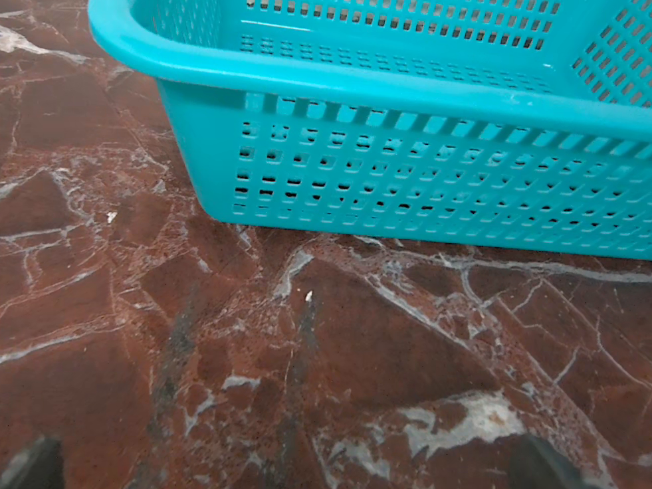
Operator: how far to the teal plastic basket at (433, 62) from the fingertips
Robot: 0.335 metres in a straight line.
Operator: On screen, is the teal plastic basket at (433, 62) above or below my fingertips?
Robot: In the picture, the teal plastic basket at (433, 62) is above the fingertips.
